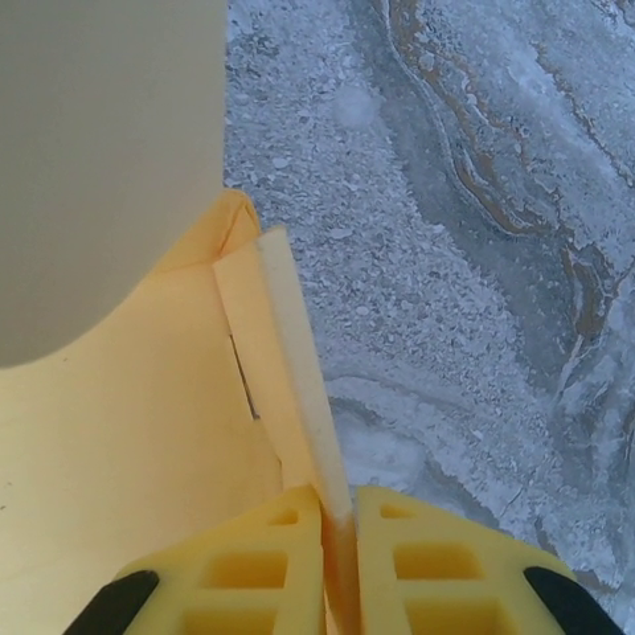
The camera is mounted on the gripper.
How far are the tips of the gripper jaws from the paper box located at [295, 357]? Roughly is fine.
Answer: 4 centimeters
